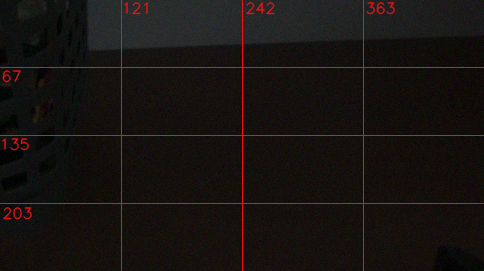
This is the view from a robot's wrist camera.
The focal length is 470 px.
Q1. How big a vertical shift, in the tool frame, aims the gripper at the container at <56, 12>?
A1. 0.2cm up

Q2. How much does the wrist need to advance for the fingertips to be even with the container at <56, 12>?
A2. 20.3cm

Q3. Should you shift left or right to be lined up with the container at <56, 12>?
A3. Left

